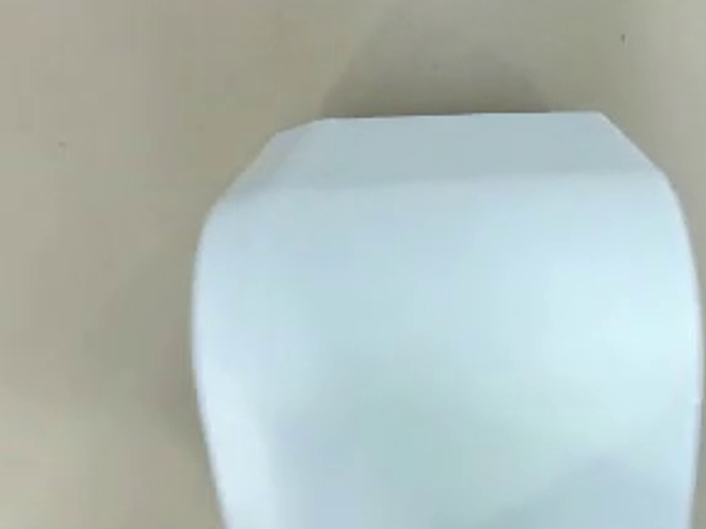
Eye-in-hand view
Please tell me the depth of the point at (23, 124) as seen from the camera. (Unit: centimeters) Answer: 14.8 cm
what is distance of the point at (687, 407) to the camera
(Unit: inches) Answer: 3.3 in
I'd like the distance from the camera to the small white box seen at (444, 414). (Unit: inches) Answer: 3.3 in
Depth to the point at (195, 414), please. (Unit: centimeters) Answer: 16.2 cm
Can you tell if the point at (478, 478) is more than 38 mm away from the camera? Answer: yes
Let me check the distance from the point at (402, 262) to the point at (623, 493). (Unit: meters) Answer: 0.032 m
